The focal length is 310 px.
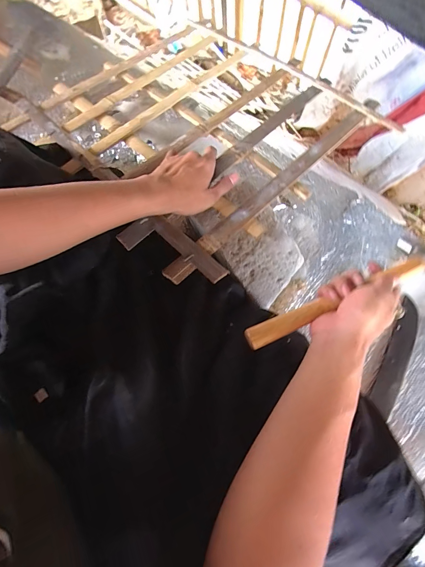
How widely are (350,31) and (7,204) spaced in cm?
95.4

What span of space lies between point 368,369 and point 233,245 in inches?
11.99

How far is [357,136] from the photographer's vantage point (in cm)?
106.5

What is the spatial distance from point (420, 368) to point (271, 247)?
31.7 centimetres

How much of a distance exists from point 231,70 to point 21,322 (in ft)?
4.554

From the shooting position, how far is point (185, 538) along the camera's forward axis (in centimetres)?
29.3

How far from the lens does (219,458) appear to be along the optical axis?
325 mm

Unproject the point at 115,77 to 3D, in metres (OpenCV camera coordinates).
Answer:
(-0.197, -0.416, 0.630)

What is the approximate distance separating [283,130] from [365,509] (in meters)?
1.252

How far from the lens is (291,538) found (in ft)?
0.789

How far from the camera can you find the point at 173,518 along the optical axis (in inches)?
11.85

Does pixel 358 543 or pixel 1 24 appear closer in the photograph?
pixel 358 543

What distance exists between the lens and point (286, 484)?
26.2cm

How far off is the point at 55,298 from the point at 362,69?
42.43 inches

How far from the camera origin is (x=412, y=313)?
0.530m

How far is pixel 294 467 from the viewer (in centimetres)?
26.6

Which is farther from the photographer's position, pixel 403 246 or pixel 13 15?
pixel 13 15

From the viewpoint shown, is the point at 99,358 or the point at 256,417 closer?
the point at 256,417

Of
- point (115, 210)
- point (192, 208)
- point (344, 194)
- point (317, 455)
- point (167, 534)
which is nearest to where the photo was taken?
point (317, 455)

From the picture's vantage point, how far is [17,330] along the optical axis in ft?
1.105

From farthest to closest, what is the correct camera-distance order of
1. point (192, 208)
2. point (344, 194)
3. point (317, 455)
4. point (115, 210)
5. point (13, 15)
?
point (13, 15) → point (344, 194) → point (192, 208) → point (115, 210) → point (317, 455)

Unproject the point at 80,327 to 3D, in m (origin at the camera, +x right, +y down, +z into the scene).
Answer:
(-0.158, 0.053, 0.373)

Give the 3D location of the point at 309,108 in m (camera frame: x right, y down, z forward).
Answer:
(0.355, -0.641, 1.141)
